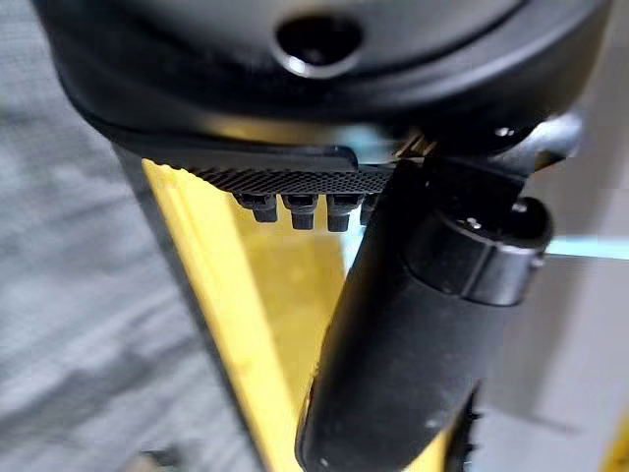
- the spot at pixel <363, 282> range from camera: 3 in
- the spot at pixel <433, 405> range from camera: 3 in
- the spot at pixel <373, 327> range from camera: 3 in
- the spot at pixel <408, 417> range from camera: 3 in
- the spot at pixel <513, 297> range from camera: 2 in
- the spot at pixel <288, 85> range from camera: 2 in
